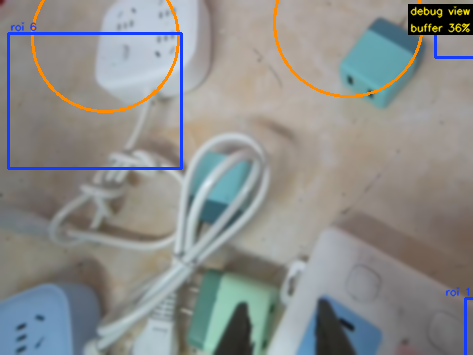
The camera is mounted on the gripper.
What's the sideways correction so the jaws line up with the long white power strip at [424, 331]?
right 72 mm
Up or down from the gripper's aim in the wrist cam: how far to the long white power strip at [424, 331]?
down 50 mm
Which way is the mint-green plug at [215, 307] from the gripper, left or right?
left
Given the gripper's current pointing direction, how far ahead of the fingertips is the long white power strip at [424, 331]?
30 mm
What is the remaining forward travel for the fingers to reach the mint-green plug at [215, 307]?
56 mm
